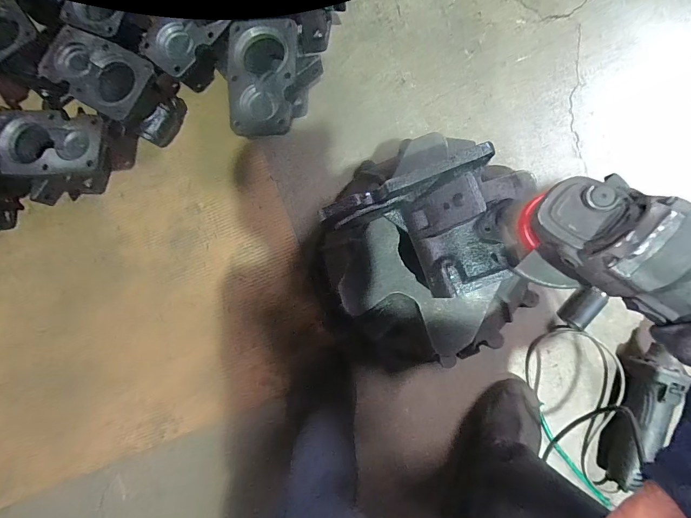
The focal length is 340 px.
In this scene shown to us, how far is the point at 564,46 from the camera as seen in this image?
62.1cm

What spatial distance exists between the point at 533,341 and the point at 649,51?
0.565 metres

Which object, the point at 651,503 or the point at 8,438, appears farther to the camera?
the point at 8,438

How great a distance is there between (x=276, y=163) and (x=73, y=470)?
691mm

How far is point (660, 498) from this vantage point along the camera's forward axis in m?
0.215

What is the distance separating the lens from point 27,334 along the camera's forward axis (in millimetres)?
641

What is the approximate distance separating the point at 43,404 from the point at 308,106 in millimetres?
771

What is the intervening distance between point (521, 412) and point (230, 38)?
2.481 feet

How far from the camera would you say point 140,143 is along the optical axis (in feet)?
2.192

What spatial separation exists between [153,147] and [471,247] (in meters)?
0.638

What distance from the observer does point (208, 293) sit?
624mm

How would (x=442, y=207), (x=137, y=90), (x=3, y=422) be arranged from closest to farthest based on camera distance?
(x=442, y=207), (x=137, y=90), (x=3, y=422)

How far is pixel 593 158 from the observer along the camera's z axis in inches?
23.52

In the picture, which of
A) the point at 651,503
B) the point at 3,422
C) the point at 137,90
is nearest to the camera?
the point at 651,503

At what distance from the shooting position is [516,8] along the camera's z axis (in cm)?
63.9

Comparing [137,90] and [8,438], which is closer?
[137,90]

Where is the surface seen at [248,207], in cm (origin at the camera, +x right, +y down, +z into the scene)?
(-18.3, -9.8, 63.8)

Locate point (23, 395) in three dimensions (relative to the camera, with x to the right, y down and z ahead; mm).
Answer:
(-609, 258, 639)

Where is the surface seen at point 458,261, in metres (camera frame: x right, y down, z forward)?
(0.111, 0.002, 0.331)

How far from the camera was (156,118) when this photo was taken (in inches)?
23.56

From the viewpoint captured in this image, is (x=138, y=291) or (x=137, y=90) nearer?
(x=137, y=90)

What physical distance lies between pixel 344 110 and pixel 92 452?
790 mm

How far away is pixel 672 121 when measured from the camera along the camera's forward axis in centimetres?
59.3
